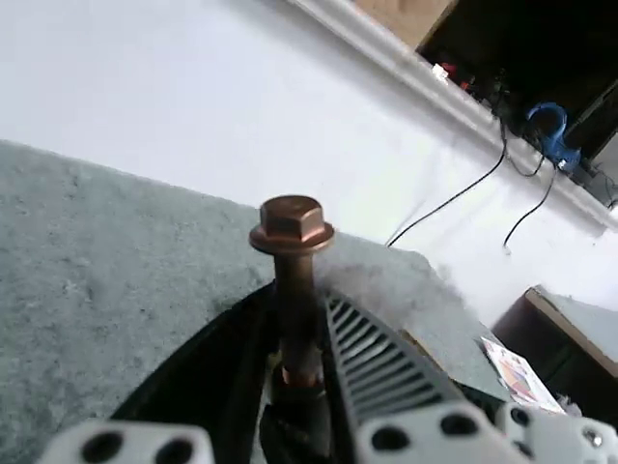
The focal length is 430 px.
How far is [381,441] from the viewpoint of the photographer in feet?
0.25

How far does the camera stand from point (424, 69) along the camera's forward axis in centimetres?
50.4

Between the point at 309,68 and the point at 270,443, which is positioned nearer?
the point at 270,443

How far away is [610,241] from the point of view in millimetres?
1039

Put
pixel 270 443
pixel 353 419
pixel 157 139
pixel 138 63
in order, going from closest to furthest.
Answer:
pixel 353 419 → pixel 270 443 → pixel 138 63 → pixel 157 139

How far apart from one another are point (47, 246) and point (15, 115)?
0.487 ft

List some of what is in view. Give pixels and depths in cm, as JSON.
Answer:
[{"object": "copper bolt", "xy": [292, 233], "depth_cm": 11.5}, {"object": "dark sleeve", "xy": [297, 411], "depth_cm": 12.9}]

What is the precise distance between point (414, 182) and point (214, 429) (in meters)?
0.61

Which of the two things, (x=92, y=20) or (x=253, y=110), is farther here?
(x=253, y=110)

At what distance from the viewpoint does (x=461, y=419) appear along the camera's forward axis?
0.248 feet

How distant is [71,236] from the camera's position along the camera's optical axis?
0.33 metres

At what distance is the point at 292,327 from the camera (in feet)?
0.41

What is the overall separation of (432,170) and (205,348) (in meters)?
0.61

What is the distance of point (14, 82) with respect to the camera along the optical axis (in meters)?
0.36

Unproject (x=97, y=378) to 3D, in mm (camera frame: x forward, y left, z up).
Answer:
(239, 116, -79)

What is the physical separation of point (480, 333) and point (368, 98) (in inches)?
14.94

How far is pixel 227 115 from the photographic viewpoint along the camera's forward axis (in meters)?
0.46

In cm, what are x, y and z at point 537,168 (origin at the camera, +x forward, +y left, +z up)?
(73.4, -38.5, 10.9)
